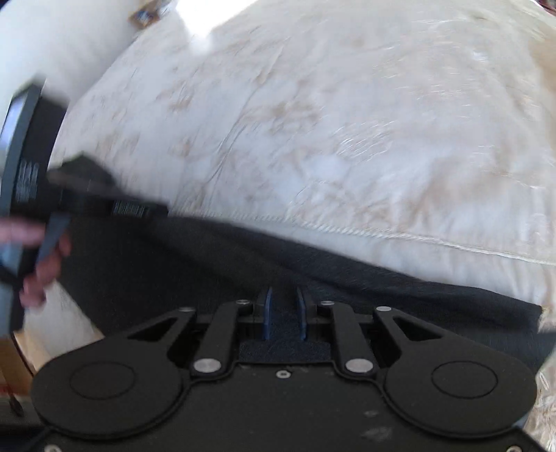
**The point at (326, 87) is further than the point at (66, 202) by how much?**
That's about 7.8 centimeters.

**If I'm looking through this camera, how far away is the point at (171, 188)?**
I'd say 23.2 centimeters.

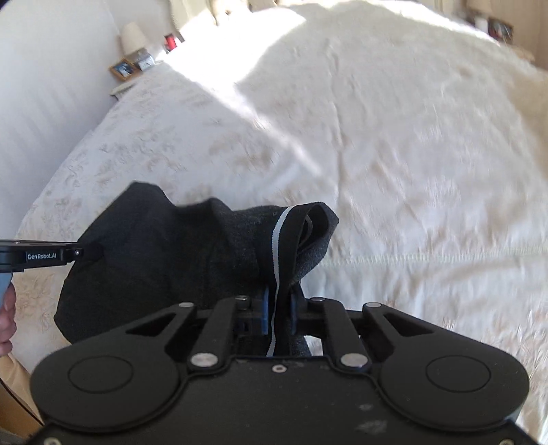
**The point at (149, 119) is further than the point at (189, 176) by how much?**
That's about 18.9 centimeters.

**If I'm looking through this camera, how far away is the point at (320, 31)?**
I'd say 74.7 centimeters.

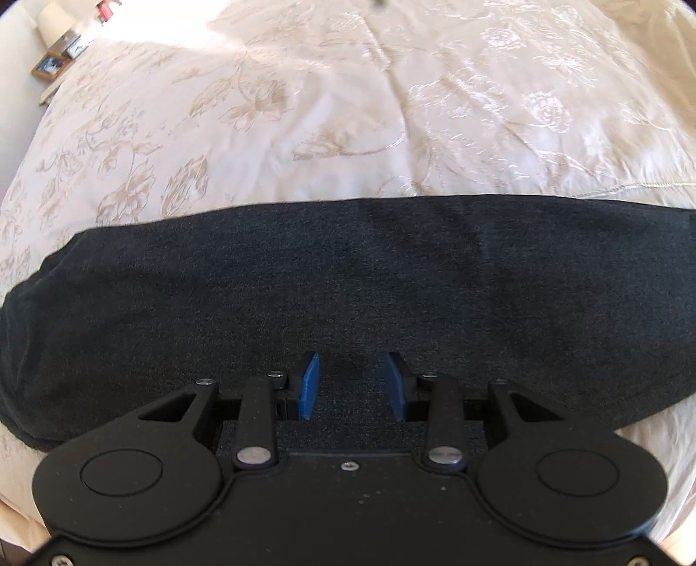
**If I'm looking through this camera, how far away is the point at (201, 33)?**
I'd say 34.3 centimeters.

